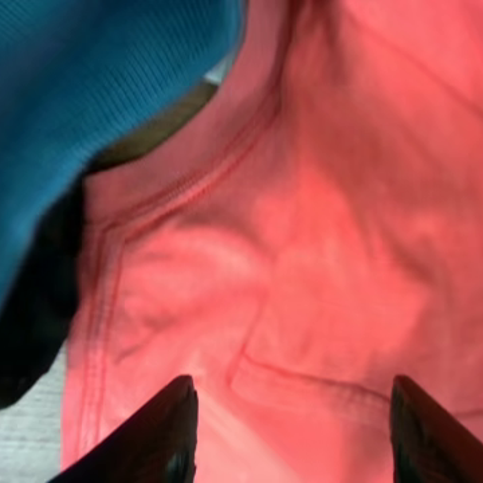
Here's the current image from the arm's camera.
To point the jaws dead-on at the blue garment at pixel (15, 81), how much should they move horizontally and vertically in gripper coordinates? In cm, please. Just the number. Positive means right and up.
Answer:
(-5, 6)
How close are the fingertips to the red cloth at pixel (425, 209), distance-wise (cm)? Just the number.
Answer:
11
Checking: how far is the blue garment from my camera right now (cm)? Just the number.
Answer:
7
